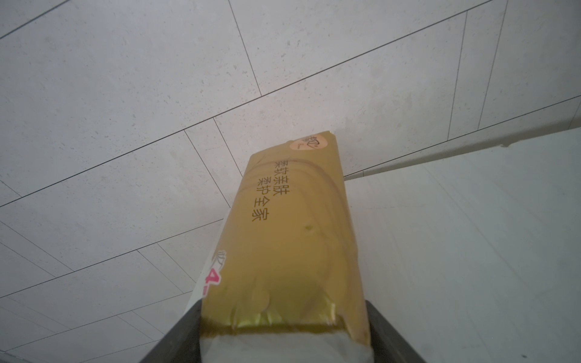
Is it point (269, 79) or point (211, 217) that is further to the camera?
point (211, 217)

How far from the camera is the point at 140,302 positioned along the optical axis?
412 mm

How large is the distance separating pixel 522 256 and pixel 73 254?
1.750 feet

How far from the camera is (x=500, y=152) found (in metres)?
0.194

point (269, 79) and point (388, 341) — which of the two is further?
point (269, 79)

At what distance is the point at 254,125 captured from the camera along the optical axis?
24.1cm

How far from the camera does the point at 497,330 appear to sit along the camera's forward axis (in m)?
0.106

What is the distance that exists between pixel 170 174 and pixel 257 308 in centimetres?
24.5

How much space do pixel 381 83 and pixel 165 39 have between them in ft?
0.734

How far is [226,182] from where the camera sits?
0.279 meters

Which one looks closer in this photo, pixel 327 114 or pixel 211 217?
pixel 327 114

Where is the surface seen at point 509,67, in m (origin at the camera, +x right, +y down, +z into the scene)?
(0.253, -0.129, 0.225)

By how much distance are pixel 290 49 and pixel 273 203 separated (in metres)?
0.165

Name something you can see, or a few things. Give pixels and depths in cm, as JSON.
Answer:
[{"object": "gold tissue box", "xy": [295, 239], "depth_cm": 9.2}]

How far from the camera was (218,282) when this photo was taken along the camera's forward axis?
0.285 ft

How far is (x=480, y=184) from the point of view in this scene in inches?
6.84

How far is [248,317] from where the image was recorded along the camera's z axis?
0.072m

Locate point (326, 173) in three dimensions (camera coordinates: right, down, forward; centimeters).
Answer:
(3.0, -1.1, 13.4)
